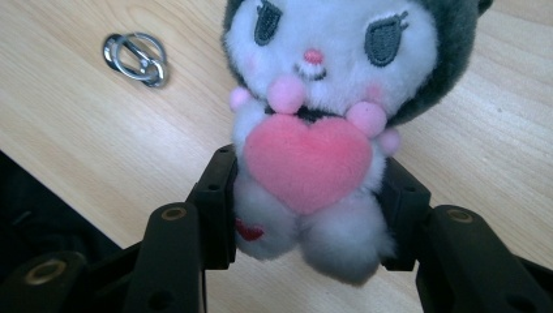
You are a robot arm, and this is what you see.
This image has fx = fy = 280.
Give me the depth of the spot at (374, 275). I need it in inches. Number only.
6.6

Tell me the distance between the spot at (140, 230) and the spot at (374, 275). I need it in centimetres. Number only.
15.4

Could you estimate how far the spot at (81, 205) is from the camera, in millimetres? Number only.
198

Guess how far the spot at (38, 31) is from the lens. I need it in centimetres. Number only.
19.9

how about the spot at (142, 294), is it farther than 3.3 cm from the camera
yes

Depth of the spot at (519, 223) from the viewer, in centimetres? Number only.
15.6

